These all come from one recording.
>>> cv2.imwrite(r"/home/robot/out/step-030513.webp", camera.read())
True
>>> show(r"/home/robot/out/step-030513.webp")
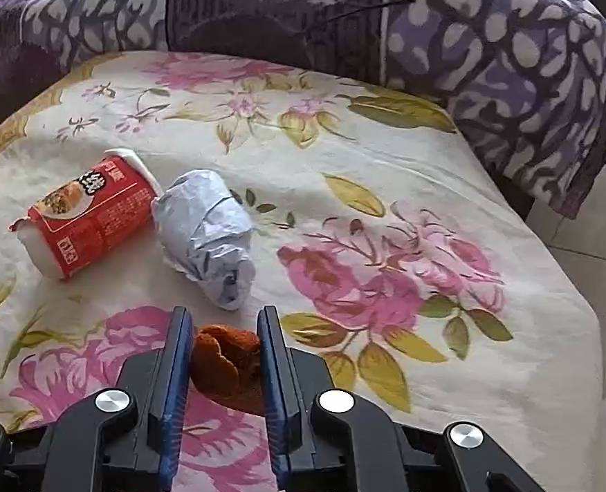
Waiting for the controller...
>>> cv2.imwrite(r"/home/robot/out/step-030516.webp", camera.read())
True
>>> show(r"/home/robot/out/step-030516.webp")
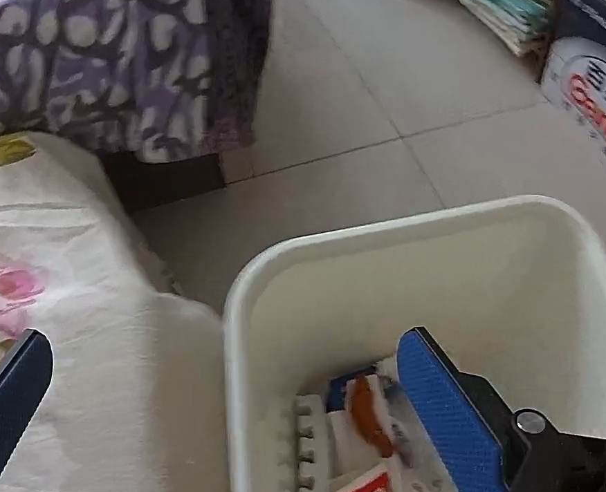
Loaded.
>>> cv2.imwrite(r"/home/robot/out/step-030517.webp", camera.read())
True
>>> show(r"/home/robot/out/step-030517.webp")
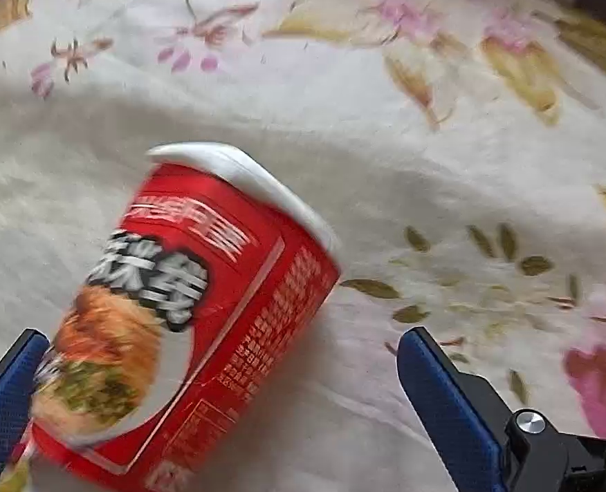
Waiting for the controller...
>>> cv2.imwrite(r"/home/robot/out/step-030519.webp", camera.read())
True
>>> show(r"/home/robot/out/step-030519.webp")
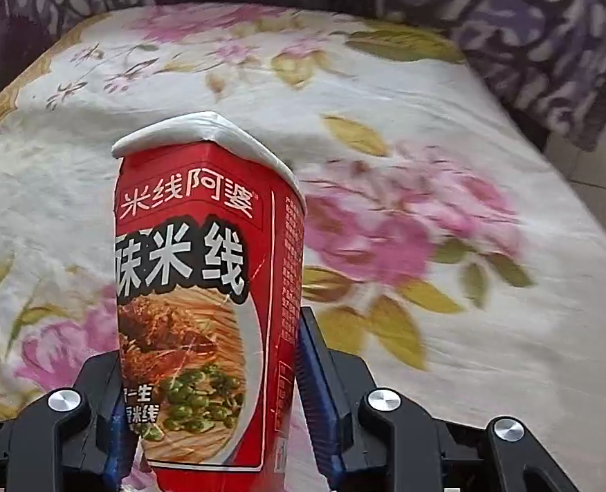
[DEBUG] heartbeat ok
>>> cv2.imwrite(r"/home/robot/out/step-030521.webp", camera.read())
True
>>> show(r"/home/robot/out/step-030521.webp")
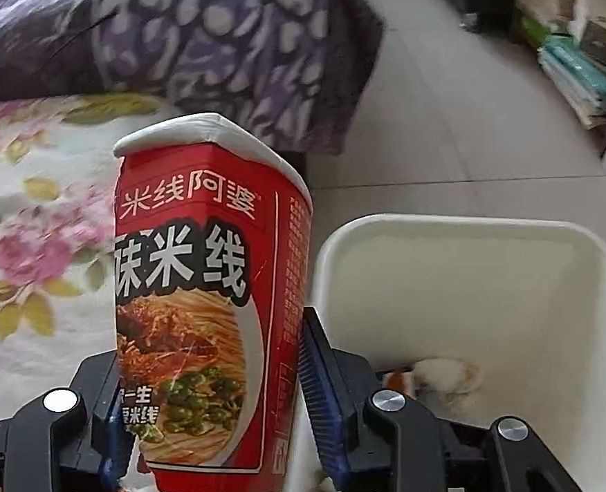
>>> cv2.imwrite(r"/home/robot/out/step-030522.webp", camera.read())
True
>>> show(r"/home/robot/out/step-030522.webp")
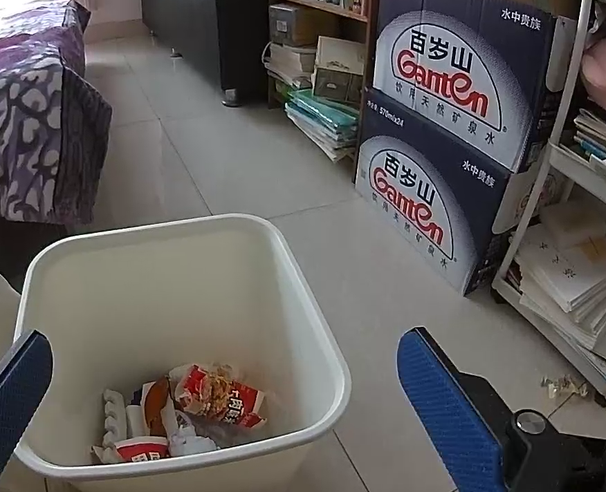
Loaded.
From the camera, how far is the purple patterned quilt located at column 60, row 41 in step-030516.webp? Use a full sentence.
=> The purple patterned quilt located at column 60, row 41 in step-030516.webp appears at a camera distance of 330 mm.
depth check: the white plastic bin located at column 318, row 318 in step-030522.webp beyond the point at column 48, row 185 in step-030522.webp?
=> no
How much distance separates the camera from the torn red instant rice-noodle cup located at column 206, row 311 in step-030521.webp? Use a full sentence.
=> The torn red instant rice-noodle cup located at column 206, row 311 in step-030521.webp is at a depth of 79 mm.
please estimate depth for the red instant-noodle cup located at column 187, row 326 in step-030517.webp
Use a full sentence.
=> The red instant-noodle cup located at column 187, row 326 in step-030517.webp is at a depth of 91 mm.
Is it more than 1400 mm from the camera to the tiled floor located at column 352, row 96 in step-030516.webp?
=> no
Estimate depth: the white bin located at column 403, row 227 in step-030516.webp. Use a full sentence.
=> The depth of the white bin located at column 403, row 227 in step-030516.webp is 234 mm.
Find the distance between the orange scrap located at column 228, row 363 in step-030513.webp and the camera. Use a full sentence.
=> From the lens, the orange scrap located at column 228, row 363 in step-030513.webp is about 101 mm away.
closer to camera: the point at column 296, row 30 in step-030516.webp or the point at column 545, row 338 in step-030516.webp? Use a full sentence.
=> Out of the point at column 296, row 30 in step-030516.webp and the point at column 545, row 338 in step-030516.webp, closest to the camera is the point at column 545, row 338 in step-030516.webp.
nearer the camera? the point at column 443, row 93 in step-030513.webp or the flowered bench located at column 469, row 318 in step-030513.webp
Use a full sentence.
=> Between the point at column 443, row 93 in step-030513.webp and the flowered bench located at column 469, row 318 in step-030513.webp, the one closer to the camera is the flowered bench located at column 469, row 318 in step-030513.webp.
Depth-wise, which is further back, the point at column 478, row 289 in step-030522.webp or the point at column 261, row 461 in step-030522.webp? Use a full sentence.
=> Out of the point at column 478, row 289 in step-030522.webp and the point at column 261, row 461 in step-030522.webp, the one further from the camera is the point at column 478, row 289 in step-030522.webp.
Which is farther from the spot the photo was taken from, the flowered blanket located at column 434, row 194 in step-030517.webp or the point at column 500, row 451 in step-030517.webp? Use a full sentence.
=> Comparing how far the flowered blanket located at column 434, row 194 in step-030517.webp and the point at column 500, row 451 in step-030517.webp are from the camera, the farther is the flowered blanket located at column 434, row 194 in step-030517.webp.
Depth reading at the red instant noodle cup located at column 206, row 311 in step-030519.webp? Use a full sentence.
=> The distance from the camera to the red instant noodle cup located at column 206, row 311 in step-030519.webp is 80 mm.
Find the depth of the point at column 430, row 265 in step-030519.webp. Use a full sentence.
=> Seen from the camera, the point at column 430, row 265 in step-030519.webp lies at a depth of 224 mm.
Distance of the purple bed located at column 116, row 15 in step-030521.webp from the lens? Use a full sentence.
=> The range from the camera to the purple bed located at column 116, row 15 in step-030521.webp is 418 mm.
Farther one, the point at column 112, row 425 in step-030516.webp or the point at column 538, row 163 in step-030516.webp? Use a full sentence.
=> From the camera's viewpoint, the farther of the point at column 112, row 425 in step-030516.webp and the point at column 538, row 163 in step-030516.webp is the point at column 538, row 163 in step-030516.webp.
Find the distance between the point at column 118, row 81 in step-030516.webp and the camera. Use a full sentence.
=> The camera sees the point at column 118, row 81 in step-030516.webp at a depth of 351 mm.
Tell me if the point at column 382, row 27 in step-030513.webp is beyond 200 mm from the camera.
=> yes
